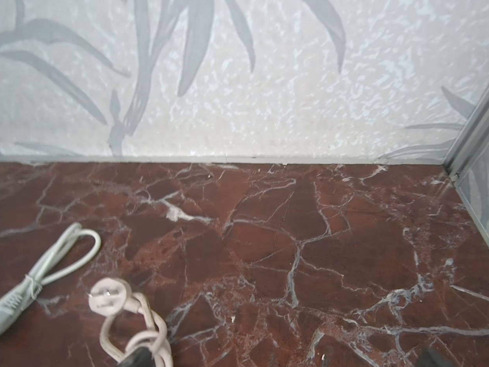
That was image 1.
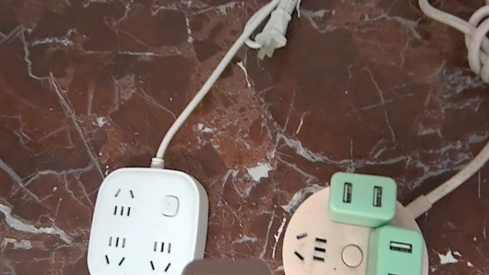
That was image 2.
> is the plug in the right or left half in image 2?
Right.
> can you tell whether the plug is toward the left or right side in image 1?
Left.
